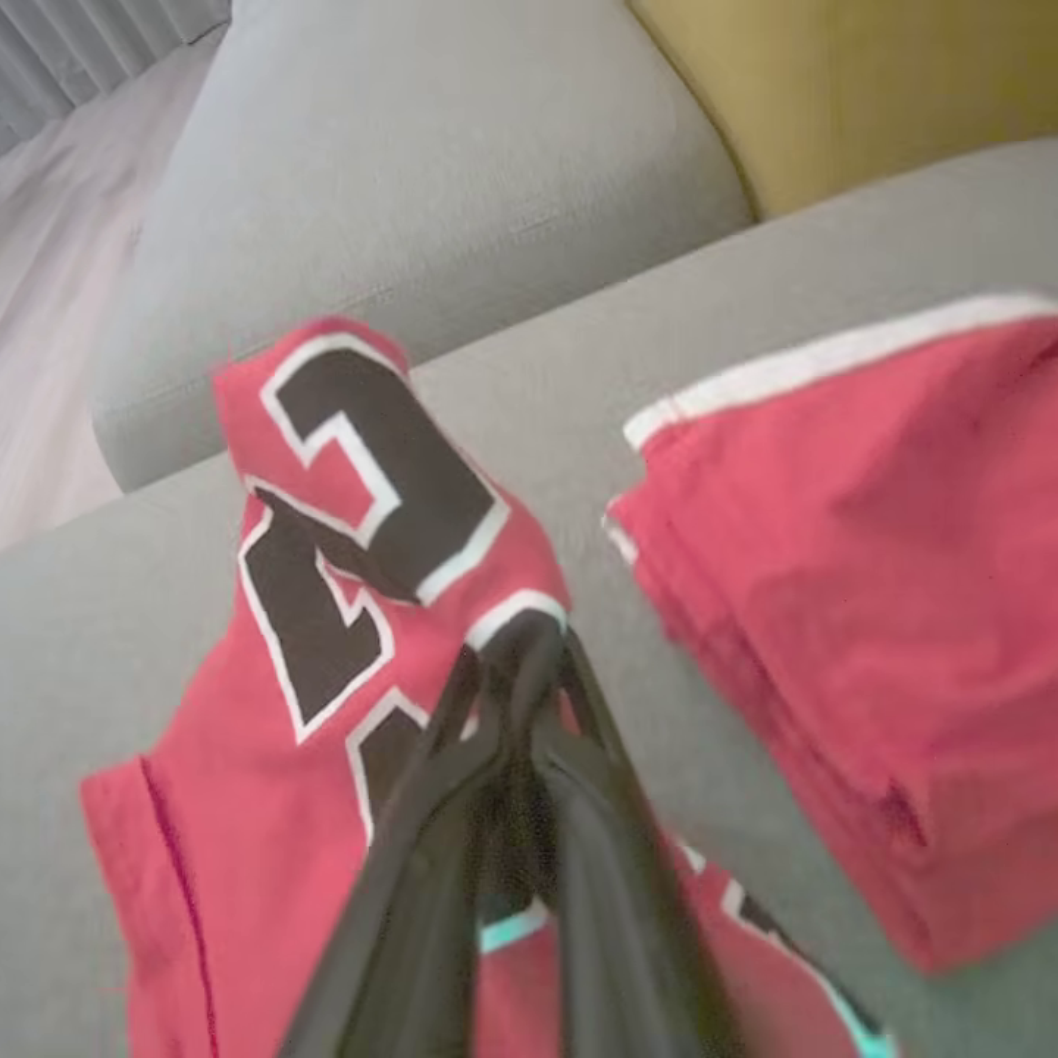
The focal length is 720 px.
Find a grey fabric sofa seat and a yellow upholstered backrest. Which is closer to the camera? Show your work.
Grey fabric sofa seat: pixel (447, 156), depth ≈ 54.6 cm
Yellow upholstered backrest: pixel (853, 90), depth ≈ 39.5 cm
Comparison: 39.5 < 54.6
Answer: yellow upholstered backrest
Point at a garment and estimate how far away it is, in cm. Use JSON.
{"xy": [1002, 575], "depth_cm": 17.7}
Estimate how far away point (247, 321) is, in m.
0.55
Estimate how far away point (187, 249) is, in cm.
62.6
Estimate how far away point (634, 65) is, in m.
0.56
